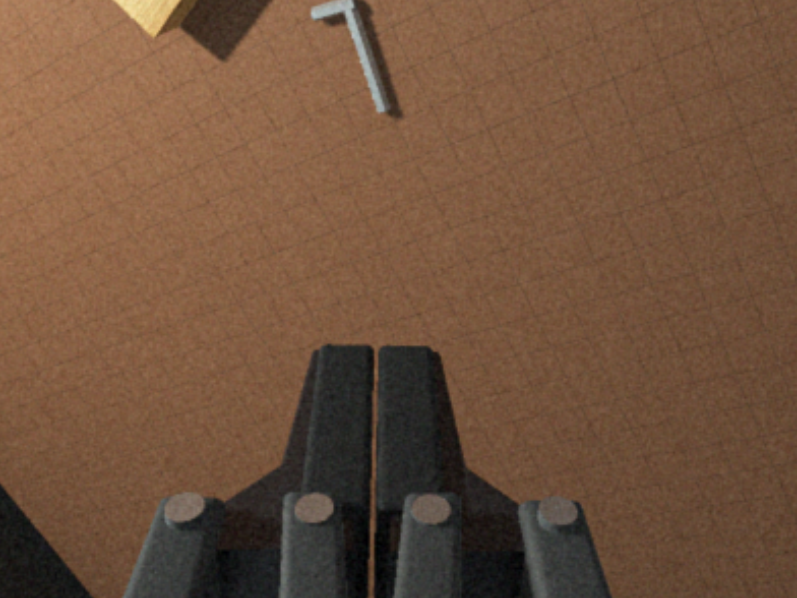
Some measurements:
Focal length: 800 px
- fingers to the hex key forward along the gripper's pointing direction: 29cm
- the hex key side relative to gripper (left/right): left
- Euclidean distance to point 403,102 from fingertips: 30cm
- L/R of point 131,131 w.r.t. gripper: left
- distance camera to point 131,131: 47cm
